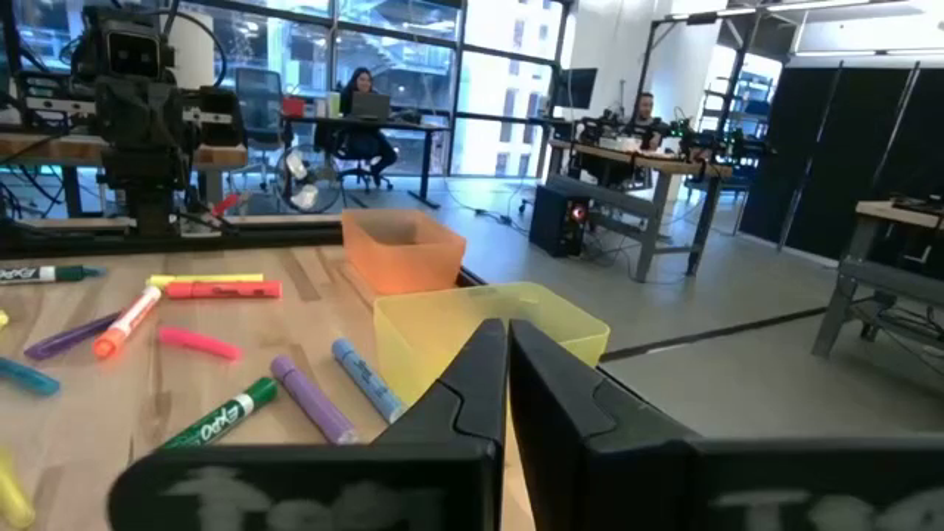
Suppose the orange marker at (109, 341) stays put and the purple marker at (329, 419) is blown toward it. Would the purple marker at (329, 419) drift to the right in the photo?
no

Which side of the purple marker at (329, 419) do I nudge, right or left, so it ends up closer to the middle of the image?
left

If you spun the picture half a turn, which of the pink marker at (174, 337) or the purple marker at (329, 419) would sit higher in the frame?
the purple marker

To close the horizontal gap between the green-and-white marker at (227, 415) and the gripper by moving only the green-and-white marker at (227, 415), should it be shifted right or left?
right

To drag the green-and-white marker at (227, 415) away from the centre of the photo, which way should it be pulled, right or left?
left

